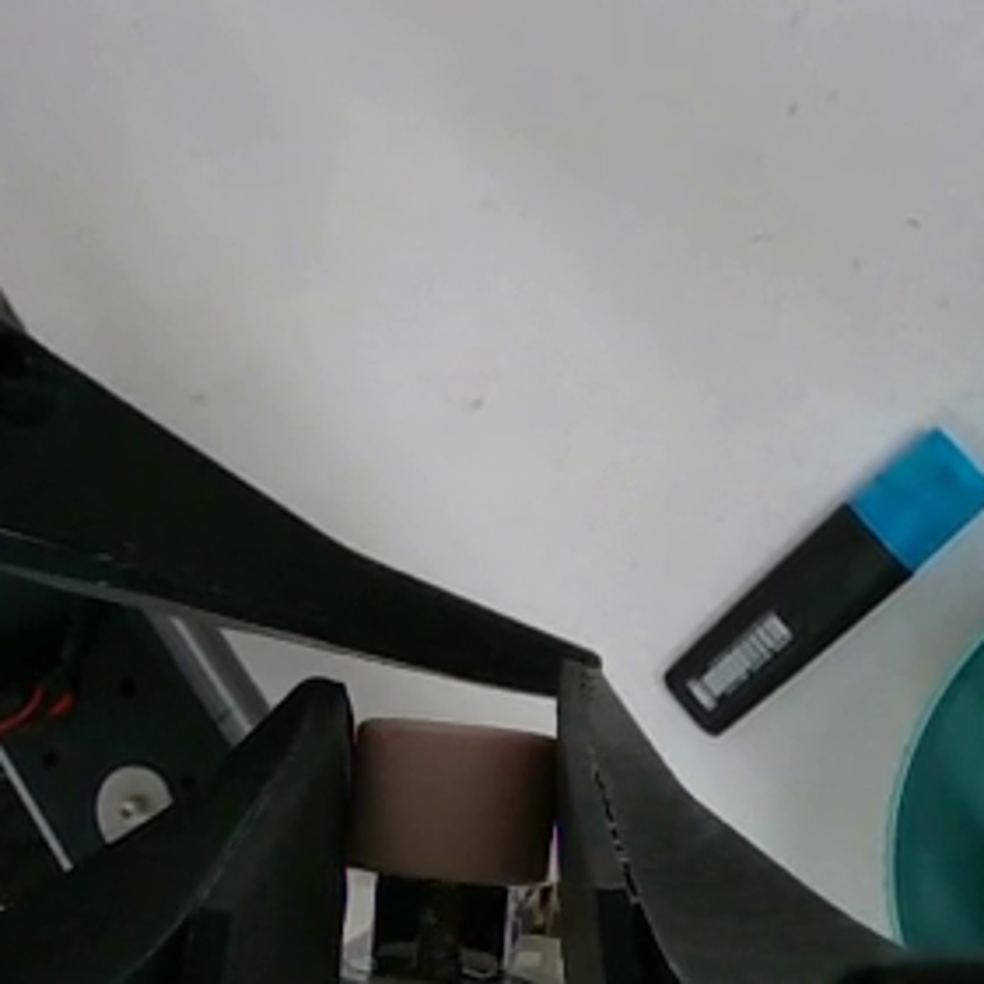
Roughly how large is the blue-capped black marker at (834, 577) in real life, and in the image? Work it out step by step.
Real span ≈ 10.3 cm
Edge pixels: (688, 707), (969, 459)
Span in pixels = √((969 - 688)² + (707 - 459)²) = 375 px
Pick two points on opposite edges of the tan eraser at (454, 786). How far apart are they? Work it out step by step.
Real span ≈ 1.5 cm
Edge pixels: (444, 881), (461, 728)
Span in pixels = √((461 - 444)² + (881 - 728)²) = 154 px
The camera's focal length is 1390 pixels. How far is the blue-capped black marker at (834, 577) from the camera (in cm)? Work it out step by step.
Depth = focal length · real span / span in pixels = 1390 · 10.3 / 375 = 38.2 cm
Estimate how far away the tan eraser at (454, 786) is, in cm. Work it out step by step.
Depth = focal length · real span / span in pixels = 1390 · 1.5 / 154 = 13.5 cm
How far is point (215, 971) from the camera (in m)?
0.08
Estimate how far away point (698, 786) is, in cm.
40.2
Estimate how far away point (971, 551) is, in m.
0.38
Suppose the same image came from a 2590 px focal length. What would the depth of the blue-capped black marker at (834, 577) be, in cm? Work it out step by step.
Depth = focal length · real span / span in pixels = 2590 · 10.3 / 375 = 71.1 cm
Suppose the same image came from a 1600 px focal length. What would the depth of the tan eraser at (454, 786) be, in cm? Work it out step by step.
Depth = focal length · real span / span in pixels = 1600 · 1.5 / 154 = 15.6 cm
